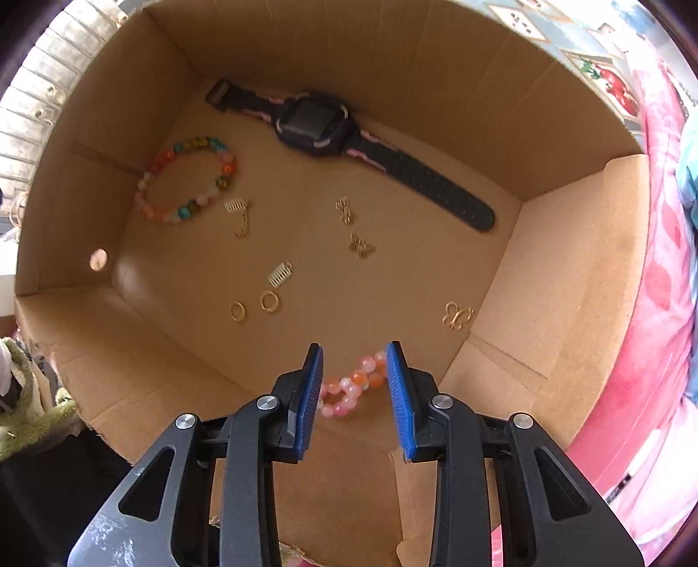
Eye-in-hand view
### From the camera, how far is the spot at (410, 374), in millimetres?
Looks like 93 millimetres.

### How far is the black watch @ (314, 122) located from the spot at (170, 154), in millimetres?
~139 millimetres

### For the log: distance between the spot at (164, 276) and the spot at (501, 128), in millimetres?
Somewhere around 281 millimetres.

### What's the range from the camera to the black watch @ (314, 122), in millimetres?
Approximately 166 millimetres.

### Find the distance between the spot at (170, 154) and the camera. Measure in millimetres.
177 millimetres from the camera.

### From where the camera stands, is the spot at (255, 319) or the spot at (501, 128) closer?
The spot at (501, 128), I think.

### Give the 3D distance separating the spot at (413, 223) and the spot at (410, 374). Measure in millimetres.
120 millimetres

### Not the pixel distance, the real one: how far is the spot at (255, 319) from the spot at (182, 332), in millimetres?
They're about 76 millimetres apart.

